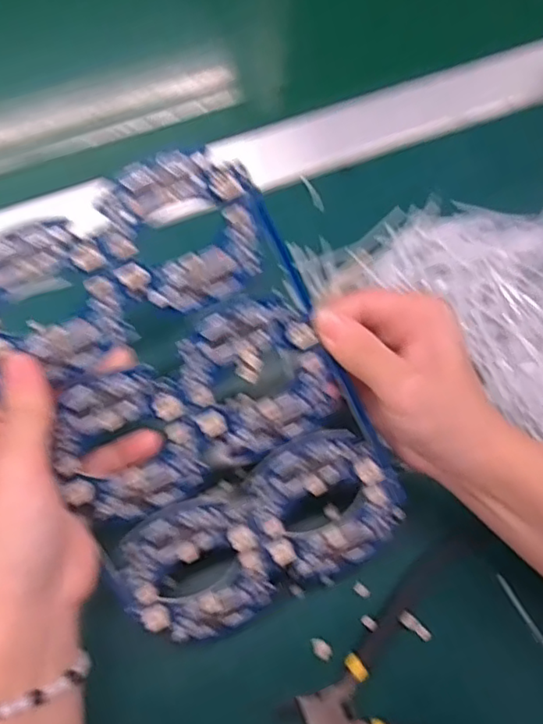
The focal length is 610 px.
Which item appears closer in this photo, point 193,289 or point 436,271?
point 193,289

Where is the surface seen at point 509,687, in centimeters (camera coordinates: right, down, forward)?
(12.3, 16.9, 32.2)

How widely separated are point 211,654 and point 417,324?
0.197m

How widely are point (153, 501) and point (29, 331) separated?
0.296ft

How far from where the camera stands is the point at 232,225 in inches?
9.98

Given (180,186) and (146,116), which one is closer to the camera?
(180,186)

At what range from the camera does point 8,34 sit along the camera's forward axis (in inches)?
38.65

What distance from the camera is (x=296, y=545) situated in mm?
283

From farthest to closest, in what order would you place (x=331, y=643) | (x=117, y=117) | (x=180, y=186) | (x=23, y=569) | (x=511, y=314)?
(x=117, y=117), (x=511, y=314), (x=331, y=643), (x=180, y=186), (x=23, y=569)

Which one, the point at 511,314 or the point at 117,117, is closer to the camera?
the point at 511,314

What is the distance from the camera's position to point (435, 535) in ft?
1.100

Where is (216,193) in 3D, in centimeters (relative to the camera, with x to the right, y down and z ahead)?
(-2.3, -7.1, 25.2)

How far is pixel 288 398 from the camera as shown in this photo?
10.48 inches

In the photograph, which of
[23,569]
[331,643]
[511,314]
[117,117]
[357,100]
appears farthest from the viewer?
[357,100]

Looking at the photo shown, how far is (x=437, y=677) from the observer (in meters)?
0.319

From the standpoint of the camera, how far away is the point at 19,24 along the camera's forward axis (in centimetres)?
97.4

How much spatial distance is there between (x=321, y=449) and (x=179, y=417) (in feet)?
0.217

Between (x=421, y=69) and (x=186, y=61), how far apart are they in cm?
44.0

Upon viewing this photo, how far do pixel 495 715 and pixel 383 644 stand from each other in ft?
0.220

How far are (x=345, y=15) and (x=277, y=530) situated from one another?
789 mm

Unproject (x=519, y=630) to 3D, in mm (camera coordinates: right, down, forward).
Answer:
(131, 142, 328)

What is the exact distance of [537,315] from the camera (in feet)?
1.222

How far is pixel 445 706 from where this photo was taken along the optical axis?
316 mm
